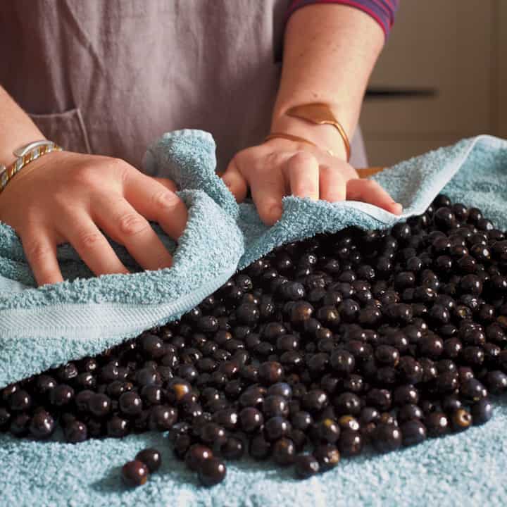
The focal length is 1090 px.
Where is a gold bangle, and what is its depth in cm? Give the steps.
Location: (294, 139)
Opposite edges: (270, 134), (335, 155)
Apparent size = sqrt((335 - 270)**2 + (155 - 134)**2) = 68 px
True size ~ 5.2 cm
Depth = focal length * true size / apparent size = 1090 * 5.2 / 68 = 83.4 cm
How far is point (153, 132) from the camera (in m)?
0.900
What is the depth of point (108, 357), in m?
0.642
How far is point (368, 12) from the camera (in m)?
0.898
